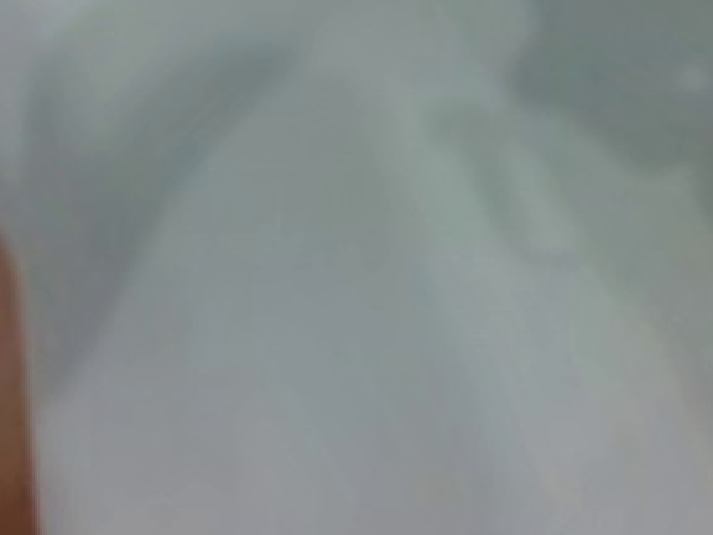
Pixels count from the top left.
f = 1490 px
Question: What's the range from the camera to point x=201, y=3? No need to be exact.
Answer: Approx. 42cm.

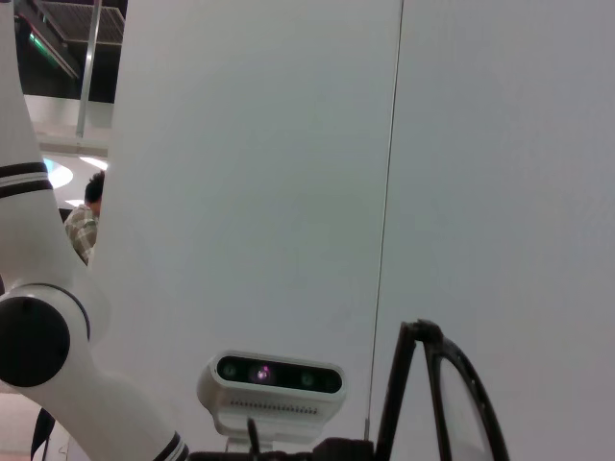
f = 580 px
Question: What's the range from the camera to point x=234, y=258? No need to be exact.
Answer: Approx. 73cm.

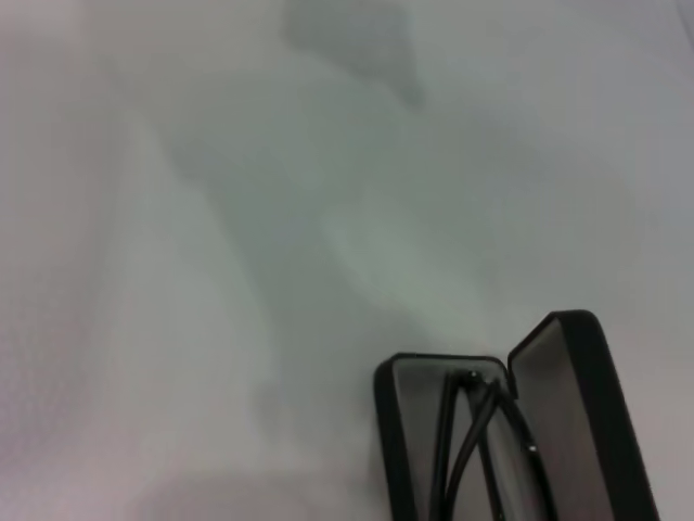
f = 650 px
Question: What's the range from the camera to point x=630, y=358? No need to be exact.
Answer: Approx. 36cm.

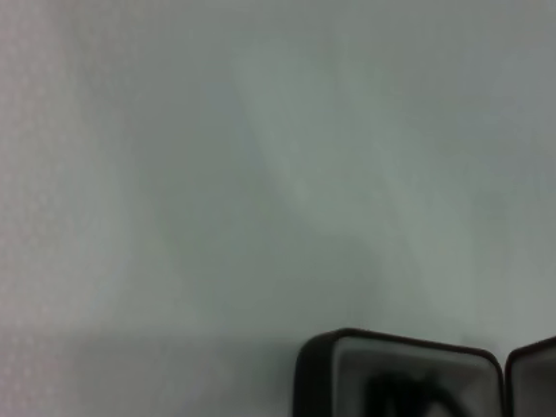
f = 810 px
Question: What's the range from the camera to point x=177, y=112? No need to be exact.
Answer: Approx. 21cm.

